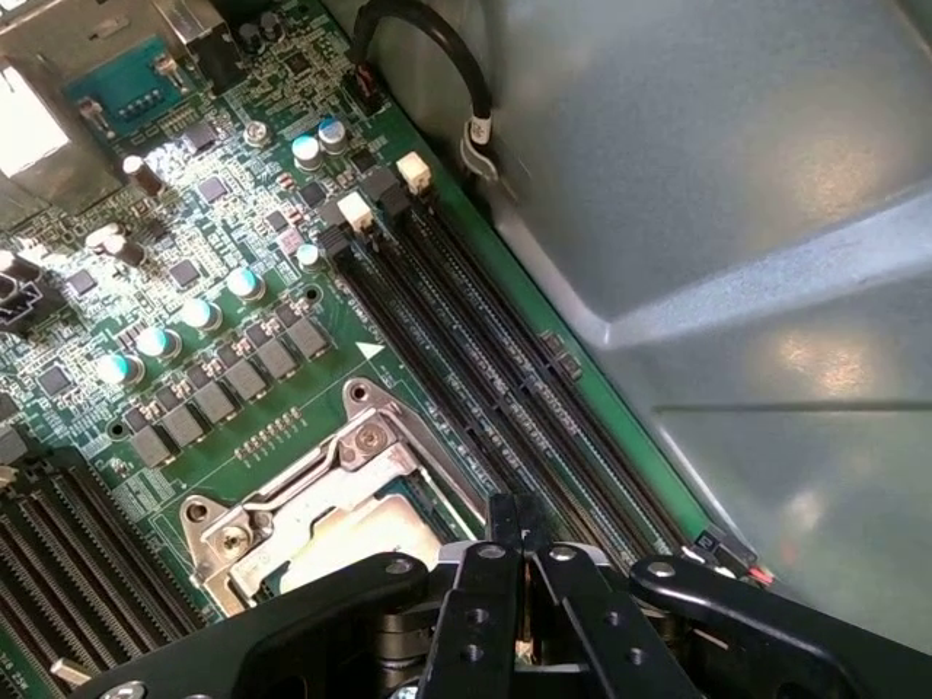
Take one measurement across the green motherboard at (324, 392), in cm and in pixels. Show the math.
True size ≈ 13.4 cm
Edges: (138, 534), (509, 252)
Size in pixels = √((509 − 138)² + (534 − 252)²) = 466 px
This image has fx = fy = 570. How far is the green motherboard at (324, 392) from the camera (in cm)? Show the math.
Distance = focal length × true size ÷ size in pixels = 570 × 13.4 ÷ 466 = 16.4 cm
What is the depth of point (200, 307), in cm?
15.8
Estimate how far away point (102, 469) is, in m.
0.158
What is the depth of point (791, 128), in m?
0.075
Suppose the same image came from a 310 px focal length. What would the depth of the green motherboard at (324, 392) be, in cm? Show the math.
Distance = focal length × true size ÷ size in pixels = 310 × 13.4 ÷ 466 = 8.9 cm
